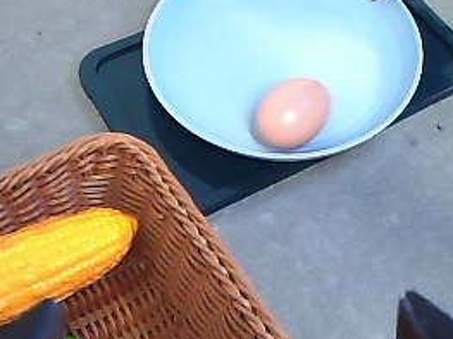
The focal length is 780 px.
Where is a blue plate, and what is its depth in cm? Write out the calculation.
Pixel: (260, 18)
Edge pixels: (143, 55), (421, 55)
Size in pixels = 421 - 143 = 278 px
Physical size ≈ 20.2 cm
Distance from the camera = focal length · physical size / size in pixels = 780 · 20.2 / 278 = 56.7 cm
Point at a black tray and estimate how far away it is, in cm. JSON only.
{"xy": [217, 176], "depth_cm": 53.1}
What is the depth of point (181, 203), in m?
0.450
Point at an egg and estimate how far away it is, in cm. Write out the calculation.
Pixel: (291, 112)
Edge pixels: (263, 142), (321, 83)
Size in pixels = √((321 - 263)² + (142 - 83)²) = 83 px
Physical size ≈ 6.0 cm
Distance from the camera = focal length · physical size / size in pixels = 780 · 6.0 / 83 = 56.4 cm
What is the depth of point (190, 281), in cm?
44.5
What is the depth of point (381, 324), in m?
0.474
